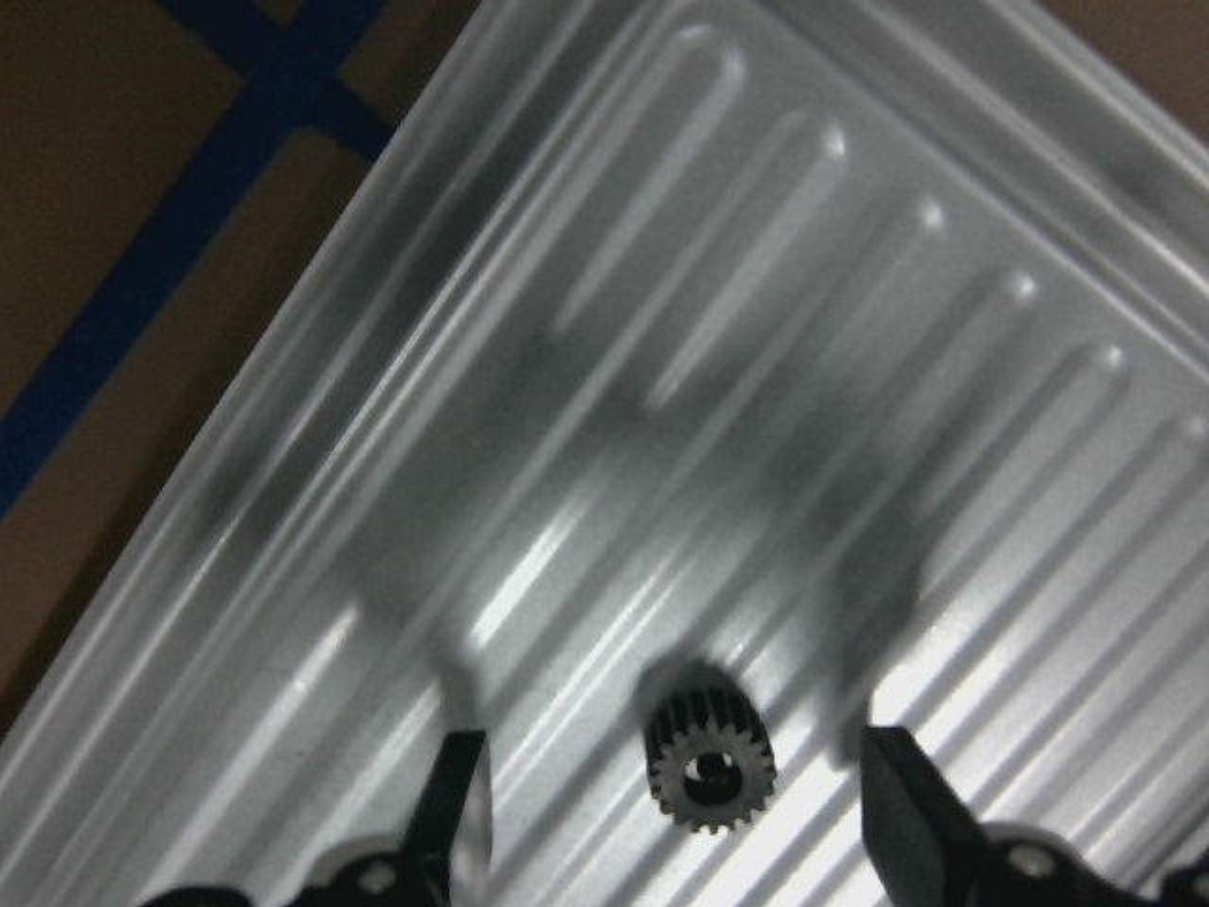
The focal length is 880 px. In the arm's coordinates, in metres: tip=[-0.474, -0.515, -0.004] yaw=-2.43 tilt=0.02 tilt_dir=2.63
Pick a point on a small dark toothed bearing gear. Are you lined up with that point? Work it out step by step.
Small dark toothed bearing gear: at (711, 770)
Where the gripper would land: (673, 769)
Error right in the image ≈ 0.006 m
Error up in the image ≈ 0.005 m
Image right, in the arm's axes = (cos(yaw), sin(yaw)) = (cos(-2.43), sin(-2.43)) = (-0.757, -0.653)
Image up, in the arm's axes = (-sin(yaw), cos(yaw)) = (0.653, -0.757)
Move = error right × image right + error up × image up = 0.006 × (-0.757, -0.653) + 0.005 × (0.653, -0.757) = (-0.001, -0.008) m
New position = tip + move = (-0.474, -0.515) + (-0.001, -0.008) = (-0.475, -0.523) m
Distance to move = √((-0.001)² + (-0.008)²) = 0.008 m
Lined up (within 0.02 m)? 0.008 < 0.02, so yes
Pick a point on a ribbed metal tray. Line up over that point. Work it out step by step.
Ribbed metal tray: at (758, 339)
Where the gripper would land: (673, 769)
Error right in the image ≈ 0.014 m
Error up in the image ≈ 0.078 m
Image right, in the arm's axes = (cos(yaw), sin(yaw)) = (cos(-2.43), sin(-2.43)) = (-0.757, -0.653)
Image up, in the arm's axes = (-sin(yaw), cos(yaw)) = (0.653, -0.757)
Move = error right × image right + error up × image up = 0.014 × (-0.757, -0.653) + 0.078 × (0.653, -0.757) = (0.040, -0.068) m
New position = tip + move = (-0.474, -0.515) + (0.040, -0.068) = (-0.434, -0.583) m
Distance to move = √(0.040² + (-0.068)²) = 0.079 m
Lined up before moving (within 0.02 m)? 0.079 ≥ 0.02, so no
